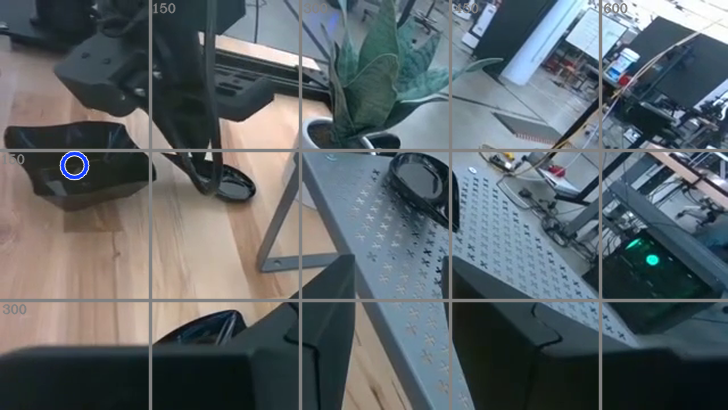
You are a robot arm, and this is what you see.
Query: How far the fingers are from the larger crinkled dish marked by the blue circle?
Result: About 34.7cm from the larger crinkled dish marked by the blue circle.
